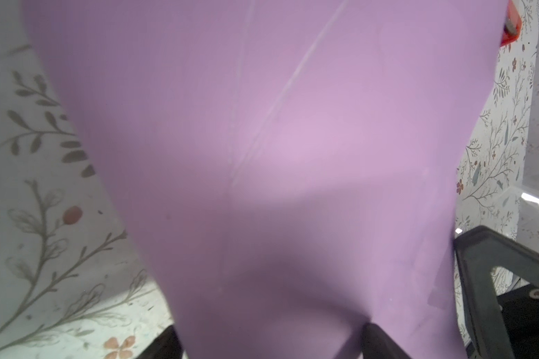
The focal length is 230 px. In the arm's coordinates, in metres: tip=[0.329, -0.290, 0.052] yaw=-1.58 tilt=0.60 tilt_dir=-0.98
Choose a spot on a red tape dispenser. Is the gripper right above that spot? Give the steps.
Red tape dispenser: at (513, 20)
Where the gripper would land: (227, 283)
Error right in the image ~ 0.080 m
Error up in the image ~ 0.114 m
Image right, in the arm's axes = (cos(yaw), sin(yaw)) = (cos(-1.58), sin(-1.58)) = (-0.009, -1.000)
Image up, in the arm's axes = (-sin(yaw), cos(yaw)) = (1.000, -0.009)
Move = error right * image right + error up * image up = 0.080 * (-0.009, -1.000) + 0.114 * (1.000, -0.009) = (0.113, -0.081) m
Goal = tip + move = (0.329, -0.290) + (0.113, -0.081) = (0.442, -0.371) m
Length of the move = sqrt(0.113**2 + (-0.081)**2) = 0.139 m
Lined up (within 0.02 m)? 0.139 >= 0.02, so no
